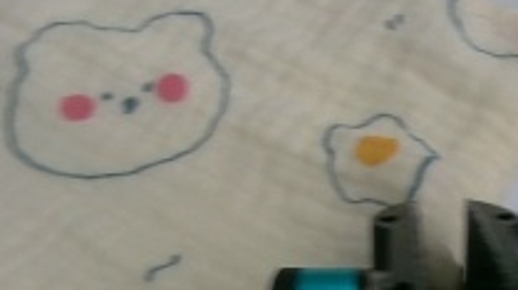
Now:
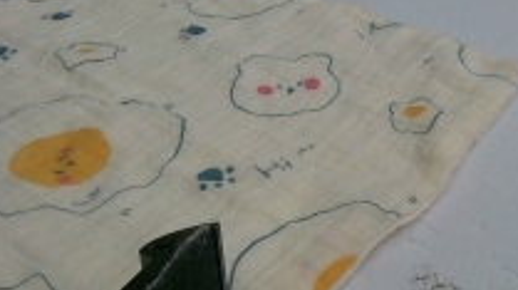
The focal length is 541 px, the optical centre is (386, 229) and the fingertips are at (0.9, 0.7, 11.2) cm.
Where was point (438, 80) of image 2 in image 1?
[416, 73]
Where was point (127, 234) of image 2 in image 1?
out of view
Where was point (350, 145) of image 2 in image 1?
[257, 248]
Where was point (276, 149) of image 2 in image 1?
[95, 274]
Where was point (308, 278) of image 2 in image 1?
out of view
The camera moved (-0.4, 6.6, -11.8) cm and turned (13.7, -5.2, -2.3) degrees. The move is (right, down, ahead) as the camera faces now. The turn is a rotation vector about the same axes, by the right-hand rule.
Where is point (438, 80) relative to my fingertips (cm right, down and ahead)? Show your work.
Match in image 1: (416, 73)
Lens distortion: small
Without the rotation = (416, 73) rotated by (-13.7, 5.2, 2.3) degrees = (467, 208)
Disparity in y = 208 − 80 = 128 px
Pixels from centre = 208 − 229 = -21 px
Depth = (focal length × move down − pixels from centre × move ahead) / disparity = (541 × 6.6 − (-21) × (-11.8)) / 128 = (3570.6 − 247.8) / 128 = 3322.8 / 128 = 26.0 cm
Right of the camera = (x − centre x) × depth / focal length = (438 − 386) × 26.0 / 541 = 2.5 cm
Down from the camera = (y − centre y) × depth / focal length = (80 − 229) × 26.0 / 541 = -7.2 cm
Offset = (right, down, depth) − fingertips = (2.5, -7.2, 26.0) − (0.9, 0.7, 11.2) = (1.6, -7.9, 14.8) cm
If I closed now, would that point be between the fingertips? no
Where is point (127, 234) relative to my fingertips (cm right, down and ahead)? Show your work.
Match in image 1: out of view, so can't triangulate
Depth ≈ 19.3 cm
Right of the camera = (x − centre x) × depth / focal length = (127 − 386) × 19.3 / 541 = -9.2 cm
Down from the camera = (y − centre y) × depth / focal length = (234 − 229) × 19.3 / 541 = 0.2 cm
Offset = (right, down, depth) − fingertips = (-9.2, 0.2, 19.3) − (0.9, 0.7, 11.2) = (-10.1, -0.5, 8.1) cm
If I closed now, would that point be between the fingertips? no
